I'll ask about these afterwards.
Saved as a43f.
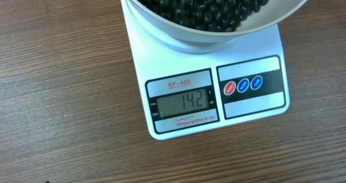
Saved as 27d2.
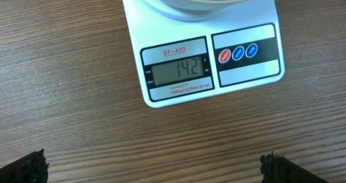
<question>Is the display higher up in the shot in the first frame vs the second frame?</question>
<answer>no</answer>
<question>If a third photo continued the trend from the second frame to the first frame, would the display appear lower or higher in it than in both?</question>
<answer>lower</answer>
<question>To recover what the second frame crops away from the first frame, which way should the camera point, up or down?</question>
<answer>up</answer>
